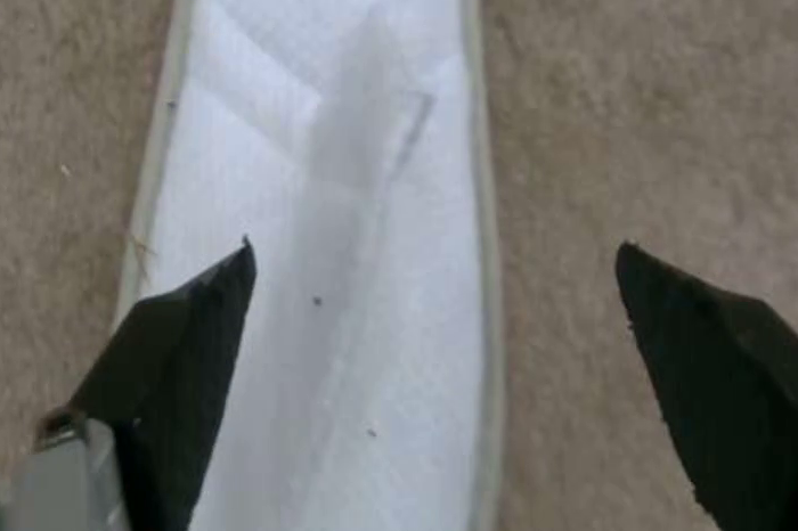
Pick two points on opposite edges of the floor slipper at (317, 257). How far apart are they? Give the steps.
Physical size ≈ 11.1 cm
Edge pixels: (122, 272), (493, 244)
Size in the image = √((493 - 122)² + (272 - 244)²) = 372 px
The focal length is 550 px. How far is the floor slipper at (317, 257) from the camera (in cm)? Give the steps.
Depth = focal length × physical size / size in the image = 550 × 11.1 / 372 = 16.4 cm
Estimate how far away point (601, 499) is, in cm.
17.3
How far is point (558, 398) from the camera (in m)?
0.174
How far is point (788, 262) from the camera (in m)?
0.189
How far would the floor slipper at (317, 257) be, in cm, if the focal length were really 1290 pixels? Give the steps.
Depth = focal length × physical size / size in the image = 1290 × 11.1 / 372 = 38.5 cm
